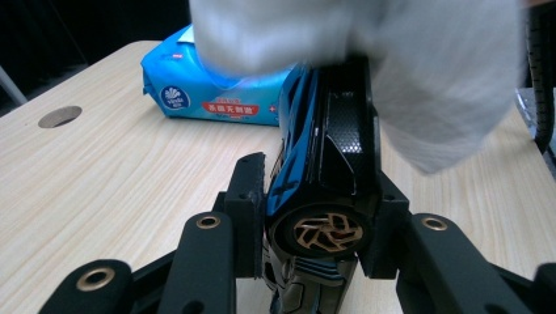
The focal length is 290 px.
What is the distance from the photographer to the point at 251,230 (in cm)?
7.9

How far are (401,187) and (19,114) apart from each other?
0.47 meters

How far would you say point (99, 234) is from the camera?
21.8 centimetres

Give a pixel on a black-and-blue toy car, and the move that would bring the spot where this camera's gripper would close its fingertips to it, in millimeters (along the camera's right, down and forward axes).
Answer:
[328,162], offset (4, -6, -37)

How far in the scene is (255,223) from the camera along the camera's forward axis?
79mm

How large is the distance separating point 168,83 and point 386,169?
22.7cm

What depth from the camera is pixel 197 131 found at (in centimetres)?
30.7

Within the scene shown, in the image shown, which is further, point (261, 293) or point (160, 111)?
point (160, 111)

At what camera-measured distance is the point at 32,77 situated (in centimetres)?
177.8

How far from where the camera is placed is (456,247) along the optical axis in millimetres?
64

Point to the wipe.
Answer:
(405, 72)

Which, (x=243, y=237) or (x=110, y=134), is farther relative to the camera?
(x=110, y=134)

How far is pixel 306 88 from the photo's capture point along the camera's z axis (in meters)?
0.09

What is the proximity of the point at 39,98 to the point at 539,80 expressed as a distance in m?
0.56

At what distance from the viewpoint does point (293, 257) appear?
0.09 meters

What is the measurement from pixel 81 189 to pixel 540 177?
39.0cm

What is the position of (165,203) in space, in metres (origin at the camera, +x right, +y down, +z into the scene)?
(-0.093, 0.038, 0.236)

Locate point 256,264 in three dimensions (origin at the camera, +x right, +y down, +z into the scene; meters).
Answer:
(-0.006, 0.032, 0.083)

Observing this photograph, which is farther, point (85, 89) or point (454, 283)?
point (85, 89)
